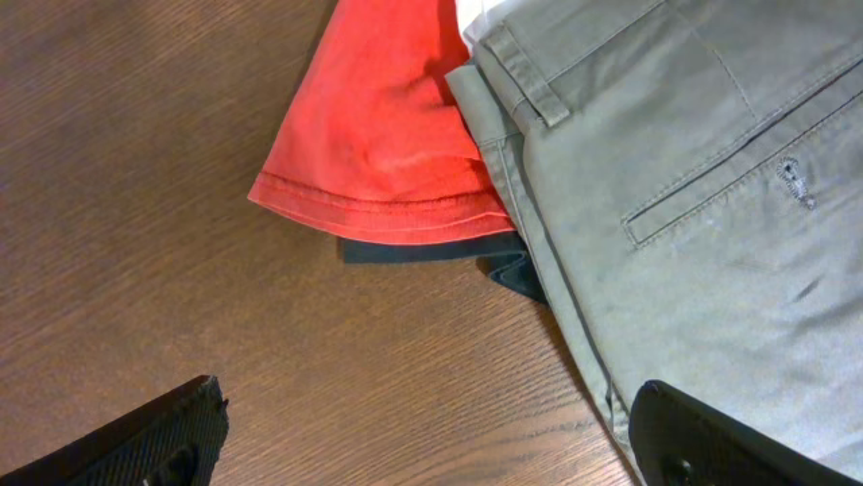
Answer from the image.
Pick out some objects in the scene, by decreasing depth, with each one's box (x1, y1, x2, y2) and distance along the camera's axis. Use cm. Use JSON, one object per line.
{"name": "black cloth", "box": [340, 232, 546, 304], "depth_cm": 22.1}
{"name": "red shirt", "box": [249, 0, 514, 244], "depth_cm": 21.6}
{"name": "gray pants", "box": [448, 0, 863, 479], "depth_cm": 18.6}

